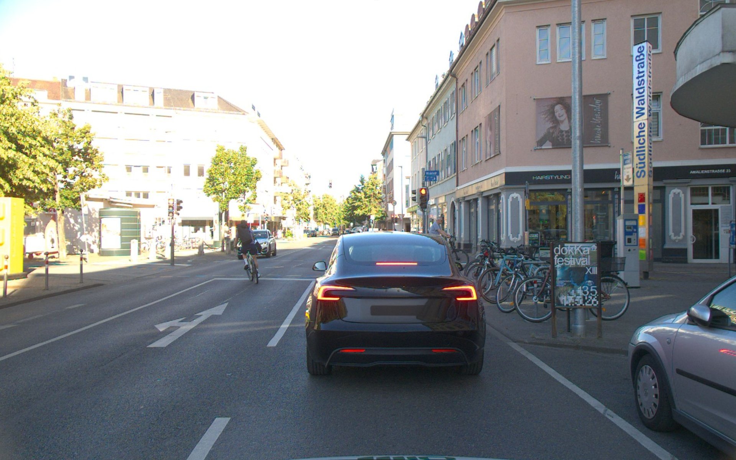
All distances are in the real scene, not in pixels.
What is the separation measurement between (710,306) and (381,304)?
2.74 m

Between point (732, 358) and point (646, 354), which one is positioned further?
point (646, 354)

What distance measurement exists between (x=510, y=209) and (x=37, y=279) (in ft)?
60.8

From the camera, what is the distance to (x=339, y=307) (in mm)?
5796

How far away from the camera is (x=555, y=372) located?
655 cm

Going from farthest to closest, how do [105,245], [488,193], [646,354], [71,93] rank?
[71,93], [105,245], [488,193], [646,354]

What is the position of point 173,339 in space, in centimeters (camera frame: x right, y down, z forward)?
(-277, 149, 853)

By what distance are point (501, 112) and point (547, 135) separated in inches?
100

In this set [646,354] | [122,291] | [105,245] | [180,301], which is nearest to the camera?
[646,354]

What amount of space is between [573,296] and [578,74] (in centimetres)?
294

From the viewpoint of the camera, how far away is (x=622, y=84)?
25928 mm

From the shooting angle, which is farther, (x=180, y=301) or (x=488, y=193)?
(x=488, y=193)

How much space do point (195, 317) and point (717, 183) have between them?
22.2 m

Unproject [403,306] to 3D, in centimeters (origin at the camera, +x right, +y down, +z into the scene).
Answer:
(27, 71, 573)

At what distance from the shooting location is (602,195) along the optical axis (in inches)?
1197

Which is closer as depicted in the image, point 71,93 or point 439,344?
point 439,344

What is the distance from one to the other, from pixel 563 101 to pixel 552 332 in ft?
65.2

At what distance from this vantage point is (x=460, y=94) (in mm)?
38964

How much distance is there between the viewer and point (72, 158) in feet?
106

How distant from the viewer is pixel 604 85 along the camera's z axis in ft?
85.8

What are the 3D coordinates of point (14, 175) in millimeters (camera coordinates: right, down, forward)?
(-11760, -1586, 20243)

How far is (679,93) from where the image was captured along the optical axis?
10.9 metres

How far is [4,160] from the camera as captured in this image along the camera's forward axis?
64.6 ft
